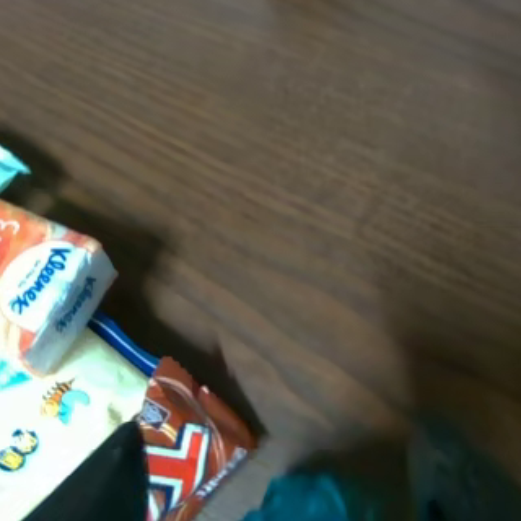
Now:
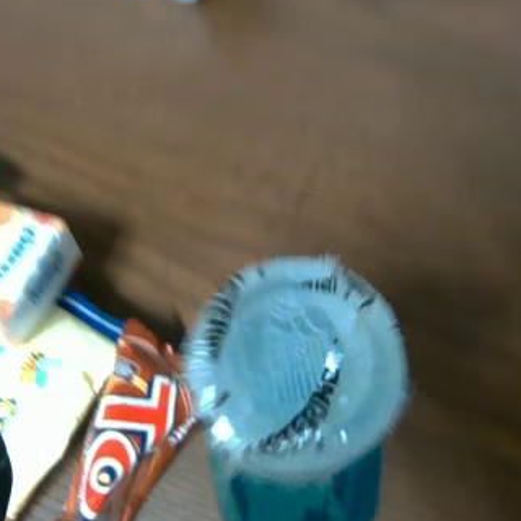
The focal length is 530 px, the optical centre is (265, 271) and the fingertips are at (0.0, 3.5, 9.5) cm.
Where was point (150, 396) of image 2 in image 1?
[179, 447]
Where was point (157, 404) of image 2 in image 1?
[186, 456]
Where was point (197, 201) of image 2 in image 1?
[248, 215]
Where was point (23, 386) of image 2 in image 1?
[45, 420]
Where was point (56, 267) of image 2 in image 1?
[86, 292]
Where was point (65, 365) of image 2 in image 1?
[91, 400]
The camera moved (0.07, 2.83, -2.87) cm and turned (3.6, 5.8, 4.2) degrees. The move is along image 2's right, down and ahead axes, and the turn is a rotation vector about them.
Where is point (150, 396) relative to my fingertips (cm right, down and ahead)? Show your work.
Same point in image 1: (179, 447)
Lens distortion: small
Corrected for the turn = (179, 447) rotated by (-3.6, -5.8, -4.2) degrees = (135, 497)
Parallax in y = 497 - 396 = 101 px
Pixels from centre = 497 - 271 = 226 px
Depth = (focal length × move down - pixels from centre × move ahead) / parallax = (530 × 2.83 - 226 × (-2.87)) / 101 = (1499.9 - (-648.62)) / 101 = 2148.52 / 101 = 21.3 cm
Right of the camera = (x - centre x) × depth / focal length = (150 - 265) × 21.3 / 530 = -4.6 cm
Down from the camera = (y - centre y) × depth / focal length = (396 - 271) × 21.3 / 530 = 5.0 cm
From the fingertips = (right, down, depth) - fingertips = (-4.6, 5.0, 21.3) - (0.0, 3.5, 9.5) = (-4.6, 1.5, 11.8) cm
Would the fingertips close on that exact spot? no
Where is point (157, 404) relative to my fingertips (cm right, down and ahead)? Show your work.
Same point in image 1: (186, 456)
Lens distortion: small
Corrected for the turn = (186, 456) rotated by (-3.6, -5.8, -4.2) degrees = (143, 506)
Parallax in y = 506 - 404 = 102 px
Pixels from centre = 506 - 271 = 235 px
Depth = (focal length × move down - pixels from centre × move ahead) / parallax = (530 × 2.83 - 235 × (-2.87)) / 102 = (1499.9 - (-674.45)) / 102 = 2174.35 / 102 = 21.3 cm
Right of the camera = (x - centre x) × depth / focal length = (157 - 265) × 21.3 / 530 = -4.3 cm
Down from the camera = (y - centre y) × depth / focal length = (404 - 271) × 21.3 / 530 = 5.3 cm
From the fingertips = (right, down, depth) - fingertips = (-4.3, 5.3, 21.3) - (0.0, 3.5, 9.5) = (-4.3, 1.8, 11.8) cm
Would the fingertips close on that exact spot? no
